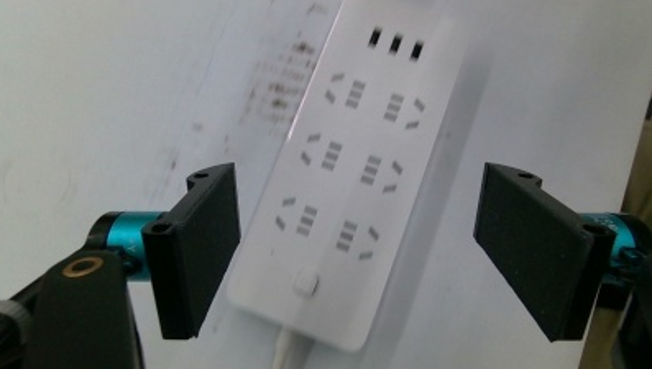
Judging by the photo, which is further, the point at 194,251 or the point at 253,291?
the point at 253,291

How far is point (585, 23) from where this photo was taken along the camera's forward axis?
25.3 centimetres

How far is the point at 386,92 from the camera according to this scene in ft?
0.729

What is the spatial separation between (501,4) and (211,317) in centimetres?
30.2

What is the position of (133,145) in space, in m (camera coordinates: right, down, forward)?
(-0.138, -0.028, 0.255)

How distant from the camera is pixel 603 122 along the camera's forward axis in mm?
243

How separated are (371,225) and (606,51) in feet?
0.698

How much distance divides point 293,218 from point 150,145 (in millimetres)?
124

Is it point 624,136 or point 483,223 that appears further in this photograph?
point 624,136

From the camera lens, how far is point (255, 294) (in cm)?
20.8

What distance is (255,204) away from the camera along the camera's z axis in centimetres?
24.5

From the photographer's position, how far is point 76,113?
10.28 inches

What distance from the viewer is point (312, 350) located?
22.9 cm

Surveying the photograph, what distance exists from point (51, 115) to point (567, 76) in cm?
37.4

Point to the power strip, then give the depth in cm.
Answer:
(340, 174), 21.6 cm

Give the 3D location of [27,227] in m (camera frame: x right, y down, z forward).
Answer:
(-0.211, 0.030, 0.250)

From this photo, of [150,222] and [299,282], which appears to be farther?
[299,282]

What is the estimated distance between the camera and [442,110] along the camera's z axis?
8.63 inches
